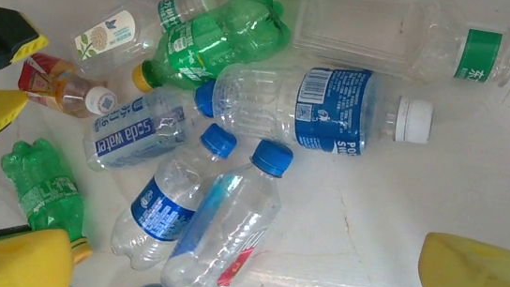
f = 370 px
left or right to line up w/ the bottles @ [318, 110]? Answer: Right
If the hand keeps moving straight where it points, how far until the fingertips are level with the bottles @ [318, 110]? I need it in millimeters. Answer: 163mm
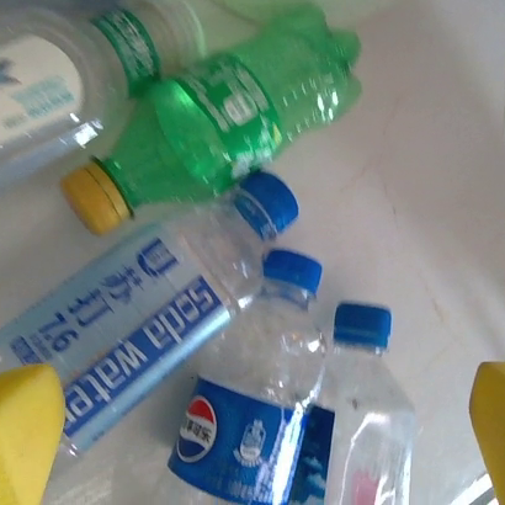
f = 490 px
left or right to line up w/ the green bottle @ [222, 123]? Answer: Left
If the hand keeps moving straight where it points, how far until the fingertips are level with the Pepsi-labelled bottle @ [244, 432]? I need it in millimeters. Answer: 72mm
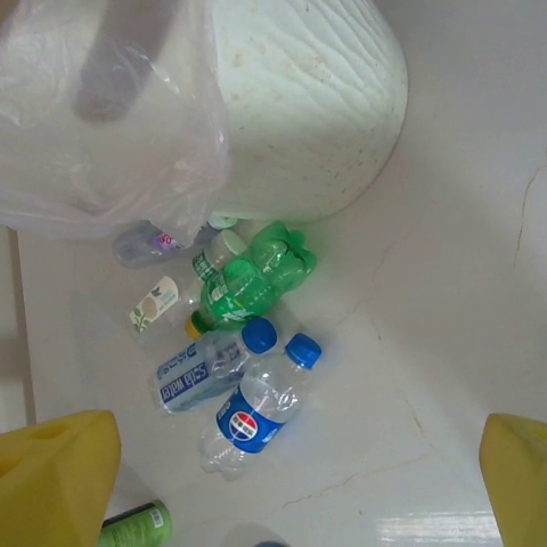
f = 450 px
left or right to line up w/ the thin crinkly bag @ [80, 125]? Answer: Left
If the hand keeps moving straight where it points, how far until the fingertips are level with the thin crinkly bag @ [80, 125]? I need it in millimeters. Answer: 123mm
